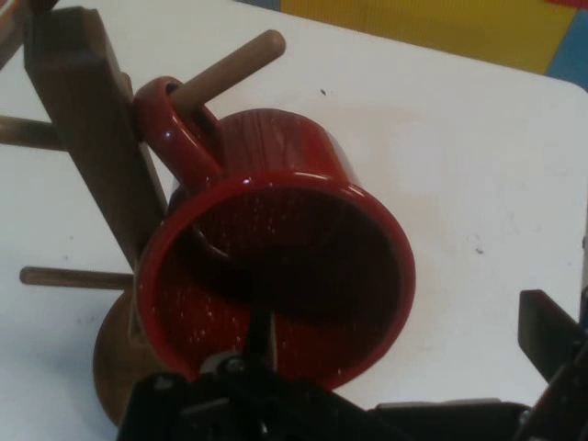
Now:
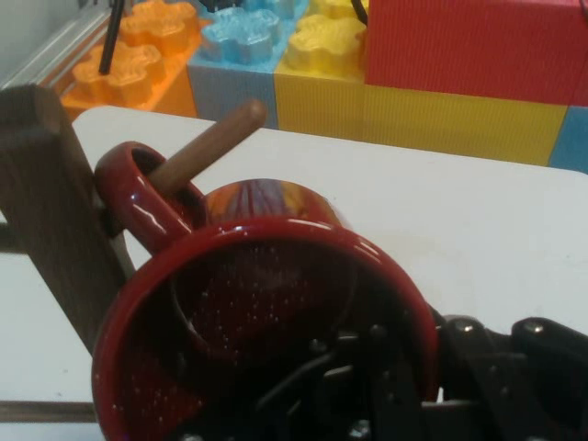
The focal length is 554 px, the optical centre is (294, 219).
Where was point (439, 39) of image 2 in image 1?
out of view
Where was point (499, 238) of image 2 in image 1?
[485, 145]
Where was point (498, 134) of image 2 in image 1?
[503, 33]
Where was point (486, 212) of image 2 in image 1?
[477, 119]
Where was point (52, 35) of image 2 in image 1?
out of view
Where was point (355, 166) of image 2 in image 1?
[356, 61]
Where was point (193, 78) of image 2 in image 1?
out of view
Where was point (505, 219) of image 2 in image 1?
[494, 126]
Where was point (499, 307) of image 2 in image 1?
[474, 210]
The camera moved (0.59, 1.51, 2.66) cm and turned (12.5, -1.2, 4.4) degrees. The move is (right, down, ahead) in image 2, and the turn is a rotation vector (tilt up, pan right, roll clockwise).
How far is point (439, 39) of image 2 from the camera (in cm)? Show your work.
Same point in image 1: out of view, so can't triangulate
Depth by eye ≈ 81.2 cm
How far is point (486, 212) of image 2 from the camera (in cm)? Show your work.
Same point in image 1: (477, 119)
Lens distortion: small
Without the rotation = (477, 119) rotated by (-12.5, 1.2, -4.4) degrees = (483, 227)
Disparity in y = 227 - 212 = 15 px
Pixels from centre = 227 - 219 = 8 px
Depth = (focal length · move down - pixels from centre · move ahead) / disparity = (554 · 1.51 - 8 · 2.66) / 15 = (836.54 - 21.28) / 15 = 815.26 / 15 = 54.4 cm
